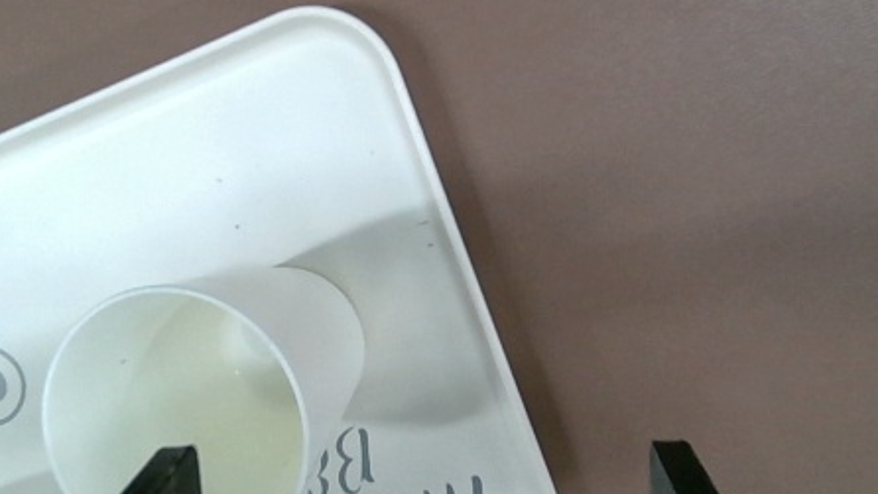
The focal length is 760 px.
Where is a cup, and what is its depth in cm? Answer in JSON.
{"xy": [241, 370], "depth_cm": 28.2}
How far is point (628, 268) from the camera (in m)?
0.262
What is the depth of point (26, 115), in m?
0.294
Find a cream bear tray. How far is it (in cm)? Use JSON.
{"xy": [266, 150], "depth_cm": 27.7}
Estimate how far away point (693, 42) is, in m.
0.254
